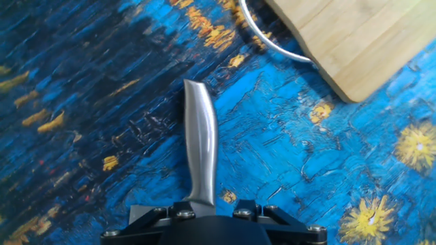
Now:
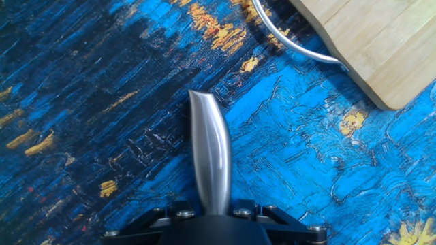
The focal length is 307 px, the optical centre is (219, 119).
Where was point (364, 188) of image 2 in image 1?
[329, 169]
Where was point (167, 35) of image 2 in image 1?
[167, 32]
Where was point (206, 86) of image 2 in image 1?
[199, 77]
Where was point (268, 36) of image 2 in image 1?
[253, 37]
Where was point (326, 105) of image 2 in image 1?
[299, 98]
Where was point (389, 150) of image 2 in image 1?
[351, 136]
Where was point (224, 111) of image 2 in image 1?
[213, 99]
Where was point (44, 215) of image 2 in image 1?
[52, 185]
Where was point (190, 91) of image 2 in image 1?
[185, 81]
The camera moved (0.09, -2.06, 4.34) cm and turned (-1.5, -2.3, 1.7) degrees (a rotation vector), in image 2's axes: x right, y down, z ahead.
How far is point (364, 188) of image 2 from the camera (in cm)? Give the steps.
Same point in image 1: (329, 169)
Lens distortion: small
With the camera's turn undone = (329, 169) rotated by (1.5, 2.3, -1.7) degrees = (344, 158)
Parallax in y = 158 − 188 = -30 px
Pixels from centre = 158 − 119 = 39 px
Depth = (focal length × move down − pixels from centre × move ahead) / parallax = (307 × (-2.06) − 39 × 4.34) / (-30) = (-632.42 − 169.26) / (-30) = -801.68 / (-30) = 26.7 cm
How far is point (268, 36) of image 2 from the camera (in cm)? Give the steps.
Same point in image 1: (253, 37)
Lens distortion: small
With the camera's turn undone = (253, 37) rotated by (1.5, 2.3, -1.7) degrees = (263, 27)
Parallax in y = 27 − 36 = -9 px, too small to triangulate
Depth by eye ≈ 25.9 cm
